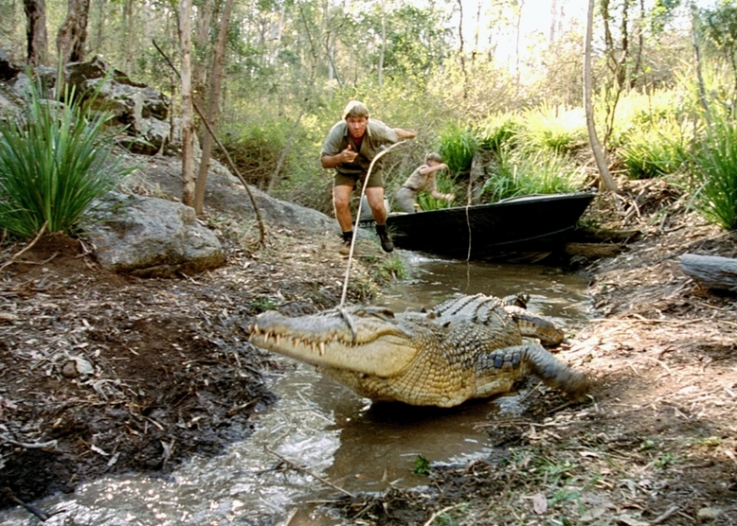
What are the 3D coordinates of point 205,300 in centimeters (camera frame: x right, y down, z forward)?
(-125, 29, 456)

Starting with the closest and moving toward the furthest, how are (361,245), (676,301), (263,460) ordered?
(263,460), (676,301), (361,245)

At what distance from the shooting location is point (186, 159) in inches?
231

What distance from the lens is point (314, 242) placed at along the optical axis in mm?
7594

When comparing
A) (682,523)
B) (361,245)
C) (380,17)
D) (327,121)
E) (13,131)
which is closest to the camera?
(682,523)

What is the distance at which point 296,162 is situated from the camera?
44.5 feet

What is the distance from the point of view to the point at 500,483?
253 cm

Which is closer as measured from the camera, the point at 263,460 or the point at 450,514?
the point at 450,514

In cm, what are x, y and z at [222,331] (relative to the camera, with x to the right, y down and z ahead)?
(-102, 48, 415)

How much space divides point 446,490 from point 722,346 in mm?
2093

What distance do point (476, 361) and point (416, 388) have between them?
0.58 m

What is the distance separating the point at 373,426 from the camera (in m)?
3.34

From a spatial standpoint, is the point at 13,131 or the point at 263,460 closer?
the point at 263,460

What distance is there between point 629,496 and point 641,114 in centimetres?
968

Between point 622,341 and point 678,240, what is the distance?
3653 mm

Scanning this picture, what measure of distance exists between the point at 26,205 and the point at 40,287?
672 millimetres

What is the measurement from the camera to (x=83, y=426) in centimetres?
289

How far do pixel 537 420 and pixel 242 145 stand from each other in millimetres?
12183

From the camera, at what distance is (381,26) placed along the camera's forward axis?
2600 centimetres

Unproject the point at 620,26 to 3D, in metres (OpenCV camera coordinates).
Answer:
(4.54, -4.27, 10.71)

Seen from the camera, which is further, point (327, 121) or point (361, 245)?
point (327, 121)

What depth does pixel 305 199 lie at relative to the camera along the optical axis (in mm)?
12969

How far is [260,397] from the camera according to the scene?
12.1 ft
